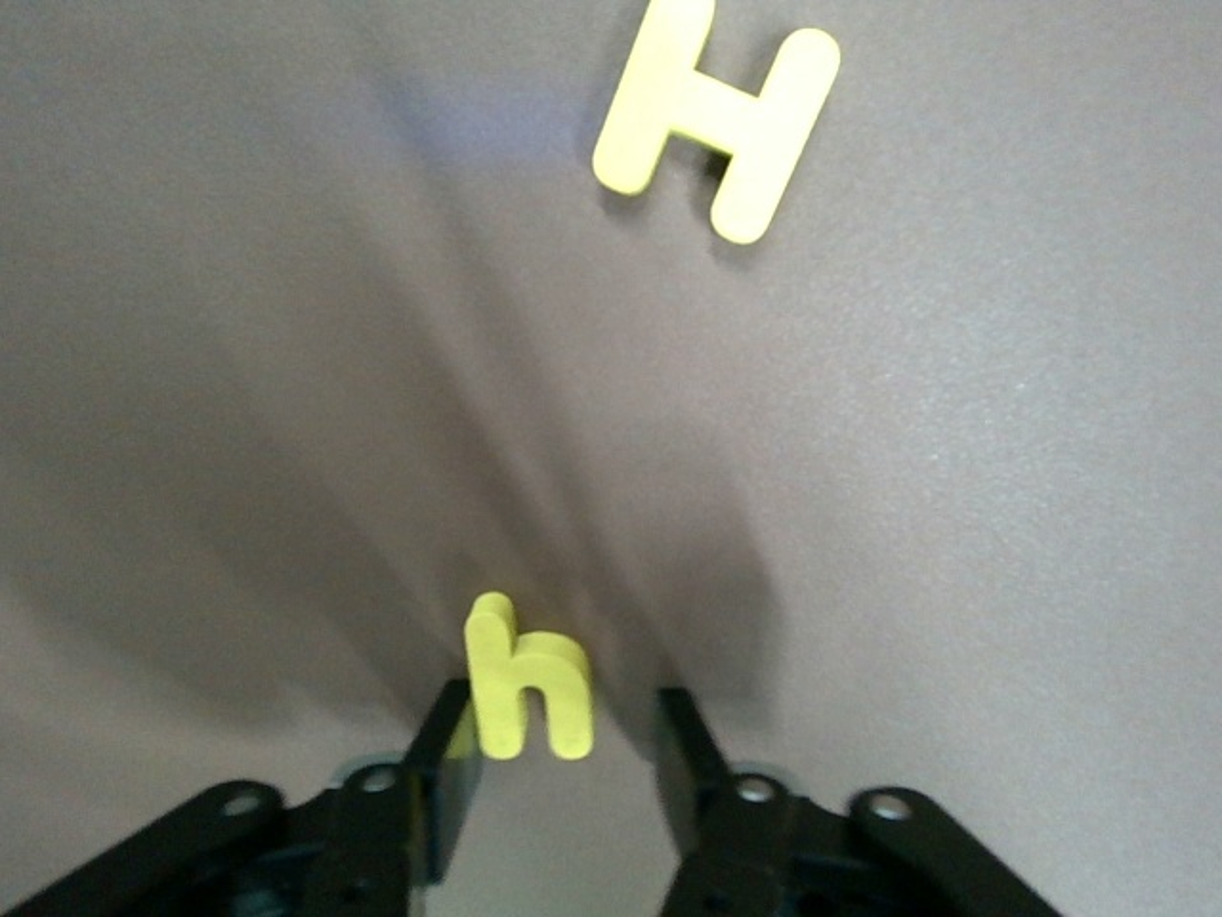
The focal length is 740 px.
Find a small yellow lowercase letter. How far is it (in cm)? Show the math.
Pixel: (499, 684)
Edges: (470, 676), (590, 676)
Size in pixels = 590 - 470 = 120 px
Real size: about 2.3 cm
Distance = focal length * real size / size in pixels = 740 * 2.3 / 120 = 14.2 cm
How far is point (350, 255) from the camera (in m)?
0.126
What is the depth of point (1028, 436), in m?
0.128
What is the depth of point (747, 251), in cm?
12.2
